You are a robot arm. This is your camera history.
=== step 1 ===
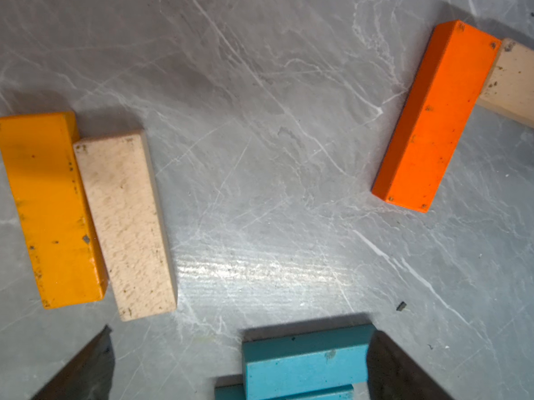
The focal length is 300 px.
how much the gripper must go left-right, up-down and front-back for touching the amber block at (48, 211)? 8.8 centimeters to the left; 1.4 centimeters up; 5.3 centimeters forward.
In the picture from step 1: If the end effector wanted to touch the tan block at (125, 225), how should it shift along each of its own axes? 5.6 centimeters to the left; 0.4 centimeters up; 5.6 centimeters forward.
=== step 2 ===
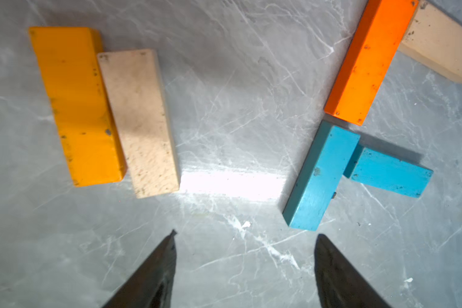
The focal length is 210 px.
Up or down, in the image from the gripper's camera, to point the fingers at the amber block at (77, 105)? Up.
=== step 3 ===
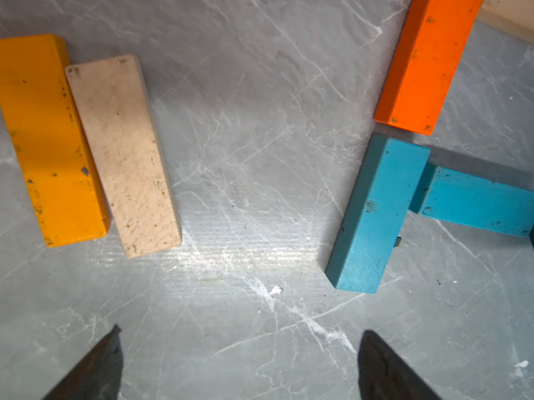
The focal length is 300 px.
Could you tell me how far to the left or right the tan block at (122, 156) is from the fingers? 5.6 centimeters to the left.
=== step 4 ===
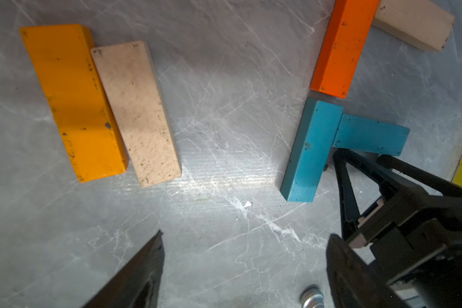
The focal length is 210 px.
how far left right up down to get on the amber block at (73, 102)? 10.2 centimeters to the left; 4.7 centimeters up.
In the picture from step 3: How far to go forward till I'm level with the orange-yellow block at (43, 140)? 6.2 centimeters.
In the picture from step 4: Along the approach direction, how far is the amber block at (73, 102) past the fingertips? 5.3 centimeters.
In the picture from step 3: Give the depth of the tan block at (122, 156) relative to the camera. 14.0 centimeters.
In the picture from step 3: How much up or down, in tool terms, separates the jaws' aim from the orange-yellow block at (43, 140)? 4.2 centimeters up.
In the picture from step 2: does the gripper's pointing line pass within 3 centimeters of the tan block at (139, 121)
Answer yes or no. No.
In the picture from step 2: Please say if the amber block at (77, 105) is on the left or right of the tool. Left.
